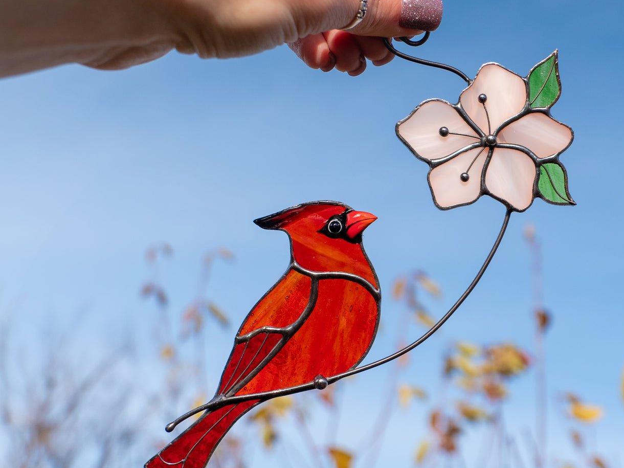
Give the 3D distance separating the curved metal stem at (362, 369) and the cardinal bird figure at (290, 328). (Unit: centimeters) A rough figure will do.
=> 3 centimeters.
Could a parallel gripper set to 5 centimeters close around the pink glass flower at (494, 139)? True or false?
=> False.
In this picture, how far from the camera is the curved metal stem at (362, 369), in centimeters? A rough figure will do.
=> 32 centimeters.
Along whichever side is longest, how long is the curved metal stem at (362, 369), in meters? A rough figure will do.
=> 0.15 meters.
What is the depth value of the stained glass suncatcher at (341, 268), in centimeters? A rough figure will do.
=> 33 centimeters.
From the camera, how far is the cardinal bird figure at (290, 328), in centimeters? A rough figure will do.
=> 32 centimeters.
